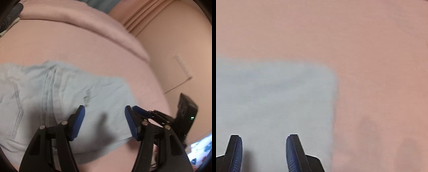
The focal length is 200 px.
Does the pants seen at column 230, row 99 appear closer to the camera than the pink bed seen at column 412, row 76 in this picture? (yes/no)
Yes.

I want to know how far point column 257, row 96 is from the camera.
189 millimeters.

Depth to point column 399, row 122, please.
201 millimeters.

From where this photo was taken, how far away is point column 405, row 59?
277 millimeters.

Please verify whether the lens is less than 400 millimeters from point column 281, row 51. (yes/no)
Yes.

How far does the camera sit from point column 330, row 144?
167 millimeters.

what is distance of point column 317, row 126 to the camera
177 millimeters.

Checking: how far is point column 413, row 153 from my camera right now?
177 millimeters.

